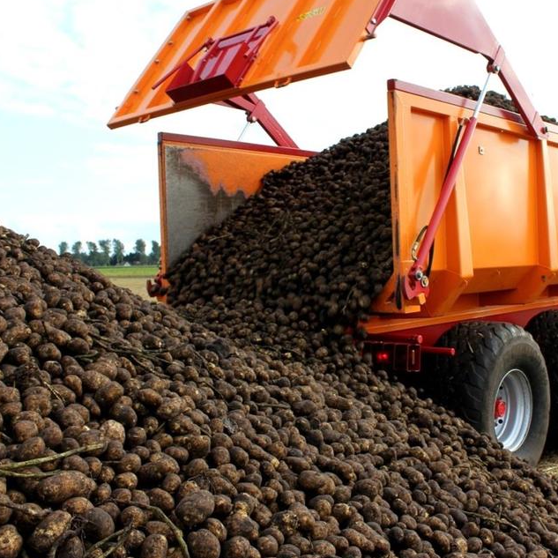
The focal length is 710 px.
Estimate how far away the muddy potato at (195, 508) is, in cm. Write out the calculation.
Edges: (175, 508), (214, 508)
Physical size ≈ 12.1 cm
Size in pixels = 214 − 175 = 39 px
Distance from the camera = focal length × physical size ÷ size in pixels = 710 × 12.1 ÷ 39 = 220.3 cm
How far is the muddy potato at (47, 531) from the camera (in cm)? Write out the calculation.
Edges: (31, 548), (68, 512)
Physical size ≈ 14.0 cm
Size in pixels = √((68 − 31)² + (548 − 512)²) = 52 px
Distance from the camera = focal length × physical size ÷ size in pixels = 710 × 14.0 ÷ 52 = 191.2 cm
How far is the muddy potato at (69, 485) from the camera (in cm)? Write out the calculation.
Edges: (37, 493), (93, 480)
Physical size ≈ 16.5 cm
Size in pixels = √((93 − 37)² + (493 − 480)²) = 57 px
Distance from the camera = focal length × physical size ÷ size in pixels = 710 × 16.5 ÷ 57 = 205.5 cm
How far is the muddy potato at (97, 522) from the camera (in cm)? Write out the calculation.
Edges: (99, 507), (99, 540)
Physical size ≈ 9.5 cm
Size in pixels = 540 − 507 = 33 px
Distance from the camera = focal length × physical size ÷ size in pixels = 710 × 9.5 ÷ 33 = 204.4 cm
